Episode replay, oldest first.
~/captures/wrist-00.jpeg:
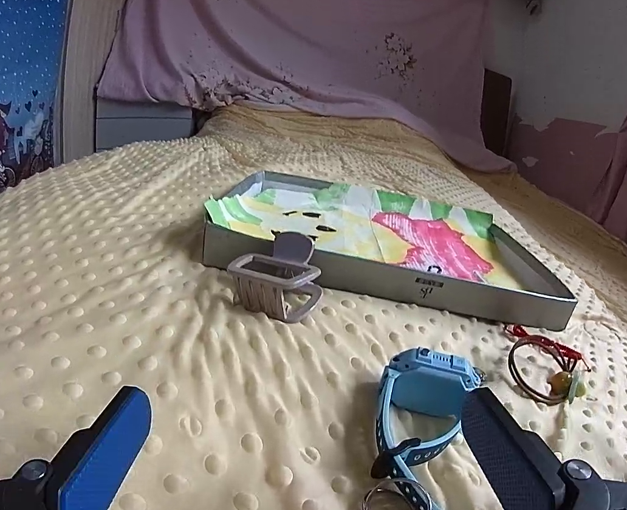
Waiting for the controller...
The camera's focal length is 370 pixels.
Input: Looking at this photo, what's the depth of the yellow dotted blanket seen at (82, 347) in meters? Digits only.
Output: 0.17
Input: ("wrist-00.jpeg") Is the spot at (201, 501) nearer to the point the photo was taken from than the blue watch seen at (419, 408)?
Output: yes
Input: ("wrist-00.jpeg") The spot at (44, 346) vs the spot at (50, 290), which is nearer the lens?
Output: spot at (44, 346)
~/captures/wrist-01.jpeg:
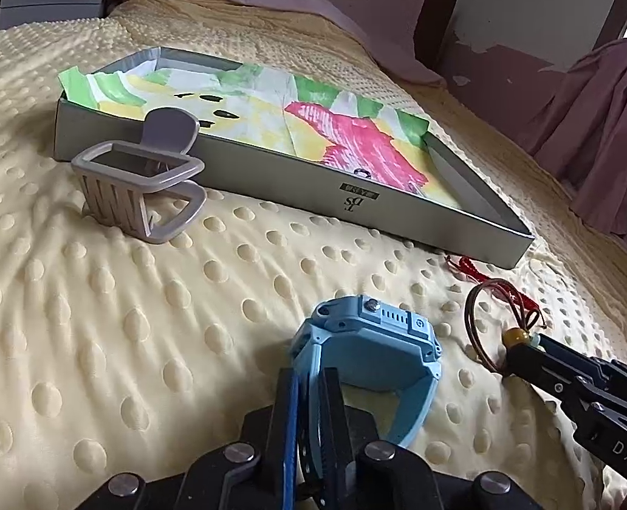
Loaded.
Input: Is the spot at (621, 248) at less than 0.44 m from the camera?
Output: no
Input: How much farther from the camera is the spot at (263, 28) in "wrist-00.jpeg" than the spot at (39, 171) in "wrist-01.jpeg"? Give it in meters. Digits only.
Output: 1.28
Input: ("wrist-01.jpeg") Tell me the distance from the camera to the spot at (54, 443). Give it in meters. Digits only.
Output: 0.08
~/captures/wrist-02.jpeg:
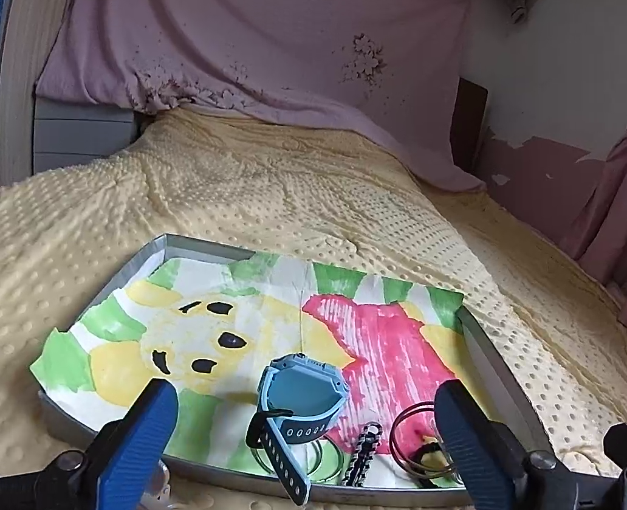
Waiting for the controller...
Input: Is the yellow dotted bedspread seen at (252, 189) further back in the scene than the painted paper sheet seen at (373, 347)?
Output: yes
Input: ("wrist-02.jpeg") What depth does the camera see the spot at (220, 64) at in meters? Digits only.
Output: 1.22
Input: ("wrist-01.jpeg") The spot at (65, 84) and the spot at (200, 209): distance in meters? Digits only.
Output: 0.11
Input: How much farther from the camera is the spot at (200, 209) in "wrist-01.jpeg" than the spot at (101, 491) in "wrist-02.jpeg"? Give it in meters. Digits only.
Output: 0.10
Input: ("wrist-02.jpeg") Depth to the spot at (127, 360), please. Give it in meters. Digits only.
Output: 0.23
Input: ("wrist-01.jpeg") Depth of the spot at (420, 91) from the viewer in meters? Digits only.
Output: 1.36
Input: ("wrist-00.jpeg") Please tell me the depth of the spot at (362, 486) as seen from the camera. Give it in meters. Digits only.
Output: 0.15
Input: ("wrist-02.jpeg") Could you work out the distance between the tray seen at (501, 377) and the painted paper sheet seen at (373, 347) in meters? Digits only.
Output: 0.13
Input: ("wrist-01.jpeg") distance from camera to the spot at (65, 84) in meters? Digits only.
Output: 0.16
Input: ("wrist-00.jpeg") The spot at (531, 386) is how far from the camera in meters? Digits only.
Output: 0.22
